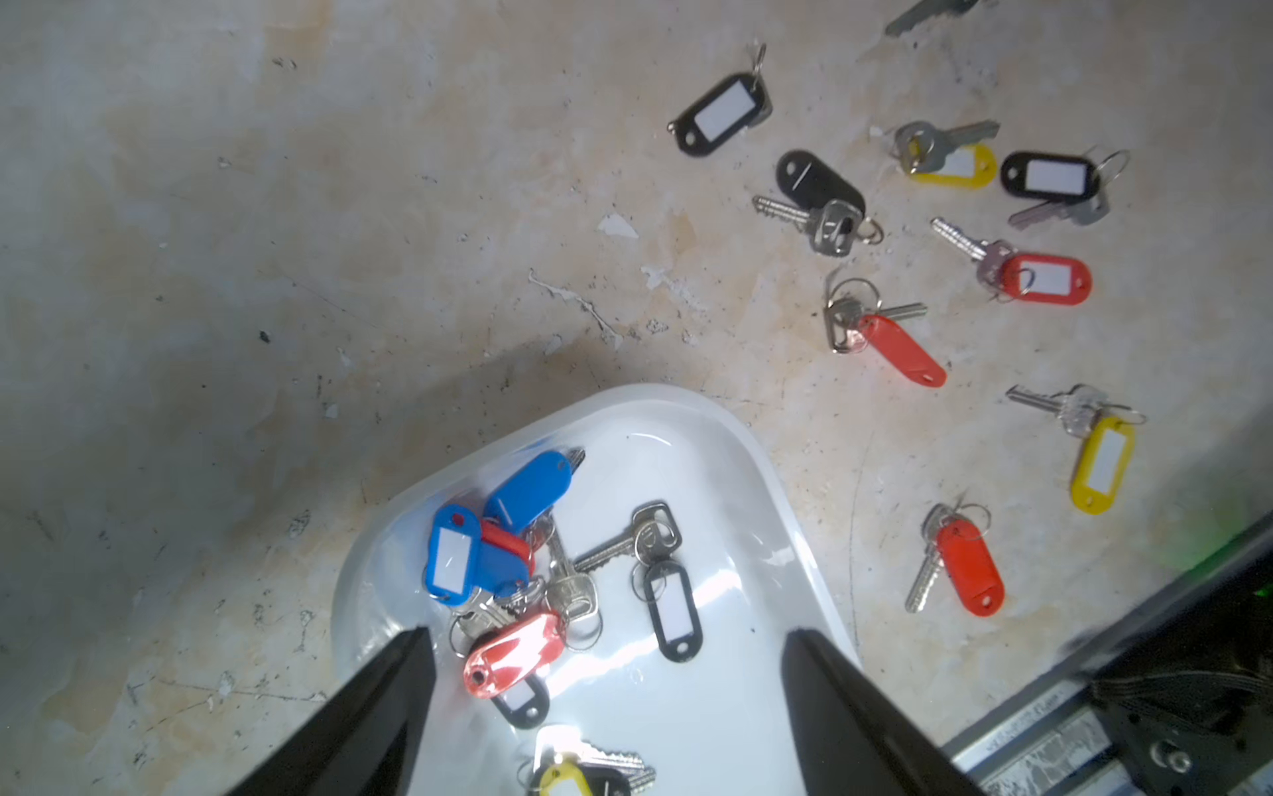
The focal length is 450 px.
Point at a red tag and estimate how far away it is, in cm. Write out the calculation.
Pixel: (886, 335)
Endpoints: (864, 318), (942, 385)
Size in pixels = √((942 − 864)² + (385 − 318)²) = 103 px
Physical size ≈ 5.1 cm
Depth = focal length × physical size / size in pixels = 450 × 5.1 / 103 = 22.3 cm
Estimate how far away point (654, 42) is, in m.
0.23
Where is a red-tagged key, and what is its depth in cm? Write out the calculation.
Pixel: (528, 645)
Endpoints: (500, 633), (527, 676)
Size in pixels = √((527 − 500)² + (676 − 633)²) = 51 px
Physical size ≈ 2.3 cm
Depth = focal length × physical size / size in pixels = 450 × 2.3 / 51 = 20.3 cm
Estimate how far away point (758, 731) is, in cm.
22.0
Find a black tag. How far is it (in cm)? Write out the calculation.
Pixel: (811, 184)
Endpoints: (805, 209), (835, 172)
Size in pixels = √((835 − 805)² + (209 − 172)²) = 48 px
Physical size ≈ 2.5 cm
Depth = focal length × physical size / size in pixels = 450 × 2.5 / 48 = 23.4 cm
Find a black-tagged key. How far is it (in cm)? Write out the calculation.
Pixel: (1036, 175)
Endpoints: (1000, 172), (1100, 182)
Size in pixels = √((1100 − 1000)² + (182 − 172)²) = 100 px
Physical size ≈ 5.6 cm
Depth = focal length × physical size / size in pixels = 450 × 5.6 / 100 = 25.2 cm
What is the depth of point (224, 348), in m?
0.21
